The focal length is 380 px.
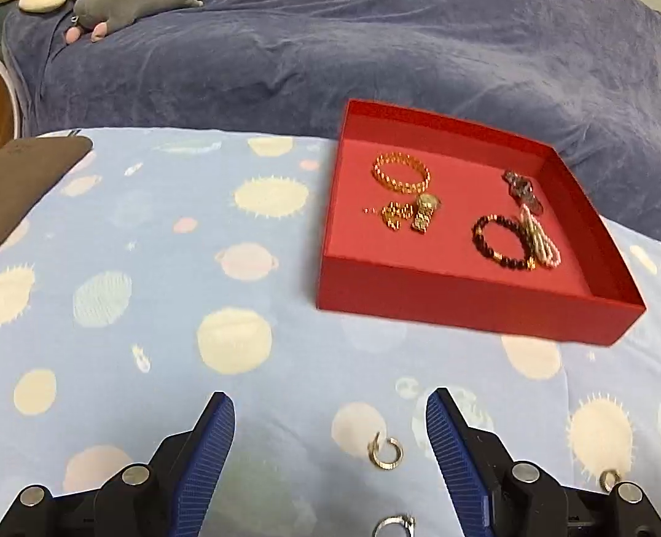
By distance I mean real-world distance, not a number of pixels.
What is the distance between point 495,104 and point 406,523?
2.580 feet

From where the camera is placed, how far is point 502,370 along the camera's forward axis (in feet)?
0.73

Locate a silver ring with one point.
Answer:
[393,535]

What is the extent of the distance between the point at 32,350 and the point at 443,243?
0.32 m

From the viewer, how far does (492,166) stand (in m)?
0.40

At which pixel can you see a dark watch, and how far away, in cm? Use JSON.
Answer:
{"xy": [521, 185], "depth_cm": 36.4}

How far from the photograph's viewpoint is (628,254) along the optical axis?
336mm

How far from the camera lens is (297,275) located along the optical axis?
0.847 ft

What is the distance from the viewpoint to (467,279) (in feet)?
0.68

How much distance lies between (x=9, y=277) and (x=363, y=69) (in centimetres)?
71.0

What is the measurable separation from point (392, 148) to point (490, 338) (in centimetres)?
24.0

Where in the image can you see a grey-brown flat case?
(2, 202)

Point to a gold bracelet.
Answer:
(401, 171)

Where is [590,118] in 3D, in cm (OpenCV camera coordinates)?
(62.0, -37.9, 70.9)

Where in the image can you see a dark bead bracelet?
[502, 242]

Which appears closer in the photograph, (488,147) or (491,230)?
(491,230)

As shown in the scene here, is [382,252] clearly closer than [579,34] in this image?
Yes

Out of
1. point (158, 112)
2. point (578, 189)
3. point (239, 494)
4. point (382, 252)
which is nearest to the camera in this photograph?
point (239, 494)

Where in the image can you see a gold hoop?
(386, 452)

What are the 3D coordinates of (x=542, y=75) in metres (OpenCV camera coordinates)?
(0.557, -0.529, 0.805)

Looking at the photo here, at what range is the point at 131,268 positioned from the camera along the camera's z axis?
0.25m

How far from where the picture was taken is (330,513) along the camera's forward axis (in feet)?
0.51

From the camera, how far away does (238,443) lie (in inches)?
6.93
